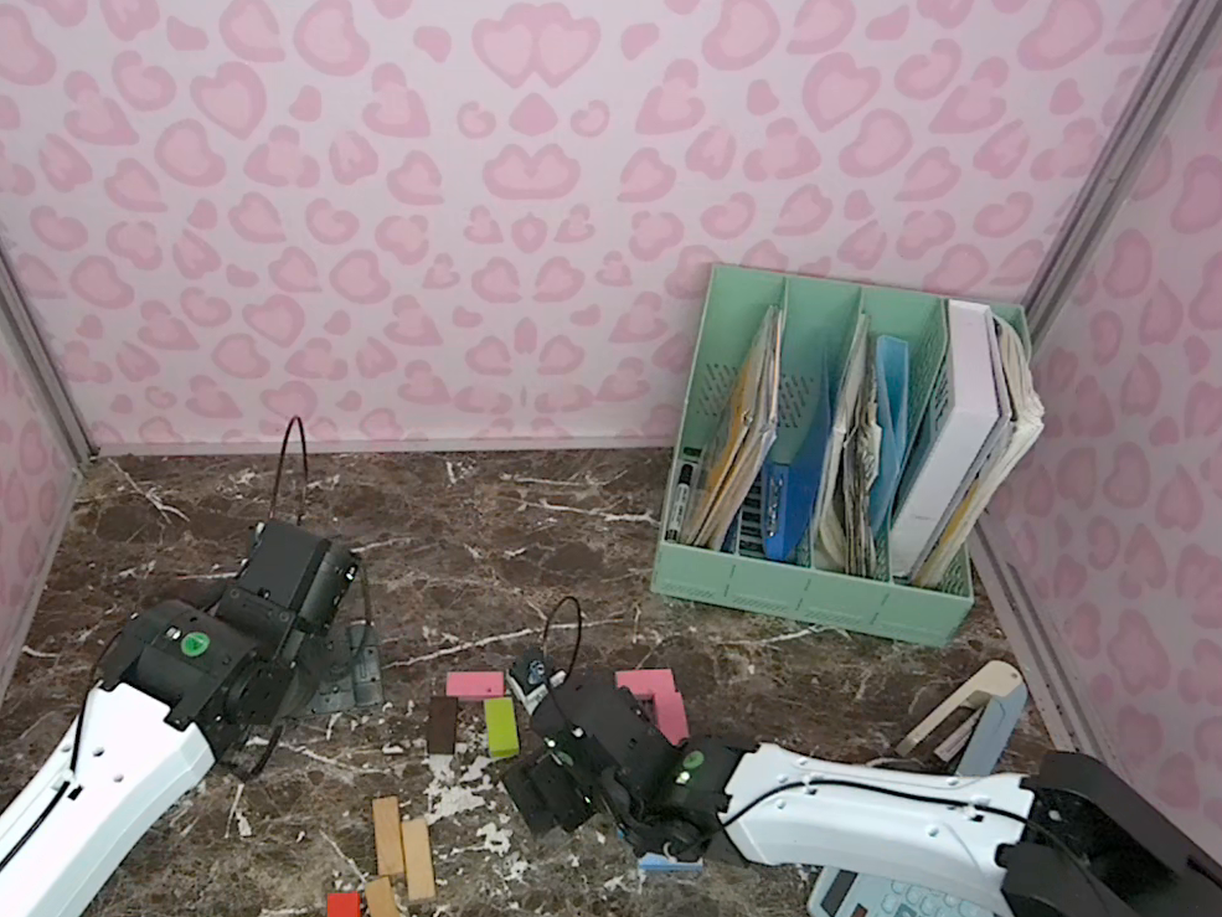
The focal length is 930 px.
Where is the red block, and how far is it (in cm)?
(344, 913), 85.3 cm
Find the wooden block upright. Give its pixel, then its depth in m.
(386, 814), 0.906 m
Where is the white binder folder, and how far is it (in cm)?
(980, 436), 90.6 cm
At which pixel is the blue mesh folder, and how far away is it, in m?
(789, 495), 1.172 m
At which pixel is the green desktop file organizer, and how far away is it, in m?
(838, 452), 0.932 m
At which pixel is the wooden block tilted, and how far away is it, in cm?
(416, 839), 89.4 cm
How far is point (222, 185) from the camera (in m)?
0.993
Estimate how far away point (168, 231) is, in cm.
103.4
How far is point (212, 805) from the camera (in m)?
0.925
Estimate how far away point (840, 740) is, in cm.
96.6
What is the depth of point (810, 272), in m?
1.071
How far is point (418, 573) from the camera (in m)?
1.114
